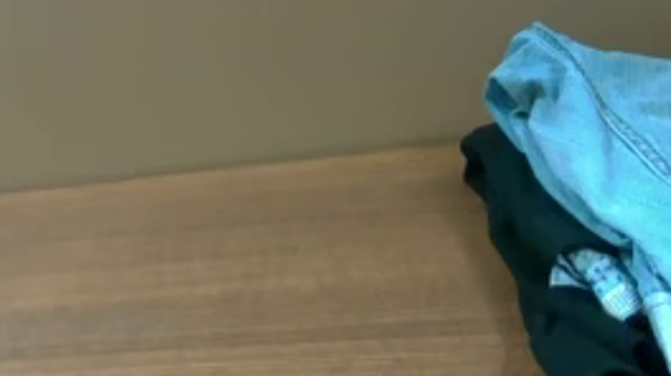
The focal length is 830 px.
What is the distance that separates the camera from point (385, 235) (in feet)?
1.708

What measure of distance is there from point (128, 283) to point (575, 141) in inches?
11.01

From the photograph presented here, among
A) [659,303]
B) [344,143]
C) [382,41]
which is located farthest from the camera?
[344,143]

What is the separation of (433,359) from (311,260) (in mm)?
123

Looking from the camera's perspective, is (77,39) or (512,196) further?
(77,39)

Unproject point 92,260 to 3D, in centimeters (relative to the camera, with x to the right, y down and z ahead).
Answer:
(-16.3, 4.8, 54.4)

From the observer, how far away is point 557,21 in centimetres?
58.0

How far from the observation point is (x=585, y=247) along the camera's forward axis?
403 mm

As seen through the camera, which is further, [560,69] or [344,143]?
[344,143]

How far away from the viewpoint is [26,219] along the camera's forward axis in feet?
2.027

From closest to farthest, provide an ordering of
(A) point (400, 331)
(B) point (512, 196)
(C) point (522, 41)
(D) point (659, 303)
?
(D) point (659, 303)
(A) point (400, 331)
(B) point (512, 196)
(C) point (522, 41)

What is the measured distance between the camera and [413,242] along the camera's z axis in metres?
0.507

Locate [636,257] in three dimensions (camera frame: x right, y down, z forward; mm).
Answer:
(135, 31, 379)

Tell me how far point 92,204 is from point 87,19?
0.140m

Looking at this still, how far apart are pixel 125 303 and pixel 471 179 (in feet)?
0.783

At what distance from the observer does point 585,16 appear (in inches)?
22.75

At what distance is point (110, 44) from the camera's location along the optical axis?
0.596 metres

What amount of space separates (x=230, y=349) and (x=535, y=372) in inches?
6.13

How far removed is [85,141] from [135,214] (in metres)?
0.086

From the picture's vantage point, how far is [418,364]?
15.92 inches

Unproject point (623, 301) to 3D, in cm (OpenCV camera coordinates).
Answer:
(12.6, 5.0, 37.0)

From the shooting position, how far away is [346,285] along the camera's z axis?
0.476 m

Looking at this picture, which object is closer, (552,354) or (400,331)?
(552,354)
